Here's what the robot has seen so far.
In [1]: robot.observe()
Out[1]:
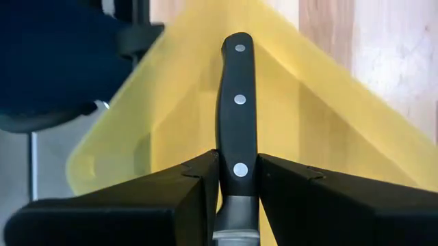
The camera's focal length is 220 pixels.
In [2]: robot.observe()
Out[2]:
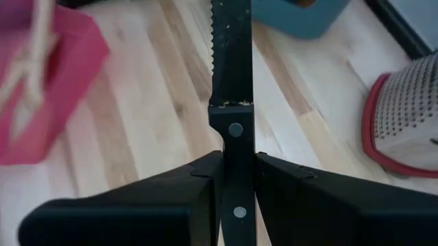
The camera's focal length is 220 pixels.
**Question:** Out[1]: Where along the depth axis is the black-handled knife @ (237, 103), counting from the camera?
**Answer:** 4.3 inches

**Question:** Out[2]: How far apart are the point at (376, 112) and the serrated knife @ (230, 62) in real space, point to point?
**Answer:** 12.5 inches

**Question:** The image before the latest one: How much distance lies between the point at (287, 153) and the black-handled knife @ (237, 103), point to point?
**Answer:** 3.5 inches

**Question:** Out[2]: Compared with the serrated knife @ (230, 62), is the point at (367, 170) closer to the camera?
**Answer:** no

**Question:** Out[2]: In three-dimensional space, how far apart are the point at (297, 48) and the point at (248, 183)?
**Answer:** 13.9 inches

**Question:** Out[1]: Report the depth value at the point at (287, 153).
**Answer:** 7.0 inches

